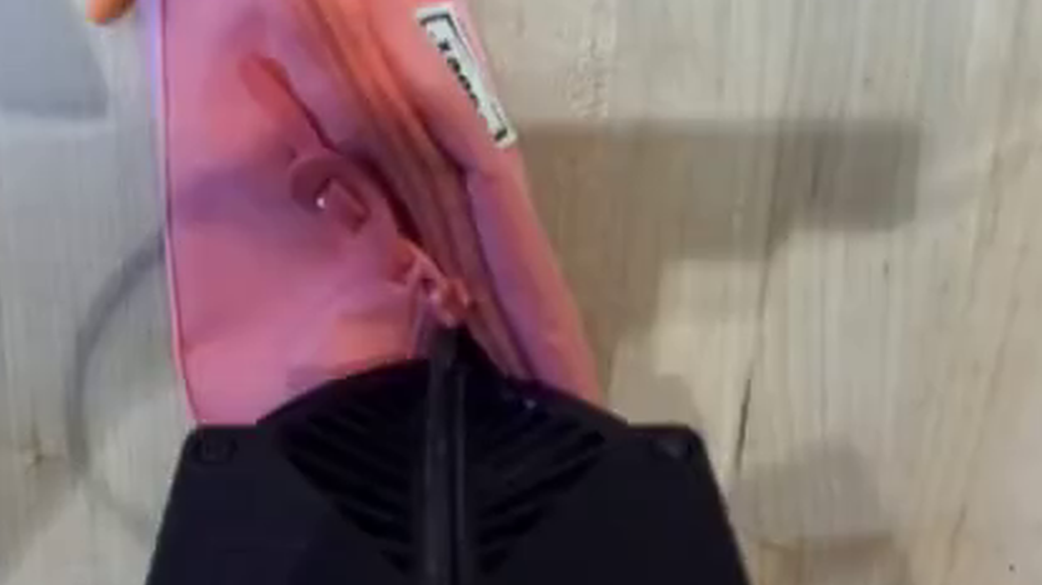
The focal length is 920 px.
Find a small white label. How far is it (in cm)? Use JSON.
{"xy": [440, 23], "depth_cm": 18.6}
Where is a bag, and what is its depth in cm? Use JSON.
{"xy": [352, 219], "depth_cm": 19.0}
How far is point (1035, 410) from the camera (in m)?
0.260
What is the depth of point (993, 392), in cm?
25.9
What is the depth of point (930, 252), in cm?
25.2
